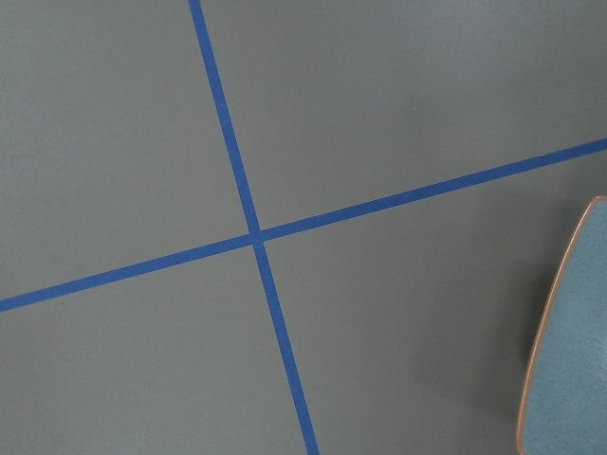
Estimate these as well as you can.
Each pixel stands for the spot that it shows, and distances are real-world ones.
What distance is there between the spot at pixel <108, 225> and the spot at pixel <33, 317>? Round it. 10cm
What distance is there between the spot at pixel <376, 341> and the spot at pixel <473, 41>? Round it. 29cm
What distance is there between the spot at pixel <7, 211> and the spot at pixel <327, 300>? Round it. 29cm
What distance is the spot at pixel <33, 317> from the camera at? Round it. 38cm
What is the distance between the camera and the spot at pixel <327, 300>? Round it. 39cm
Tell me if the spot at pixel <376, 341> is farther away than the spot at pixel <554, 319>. yes
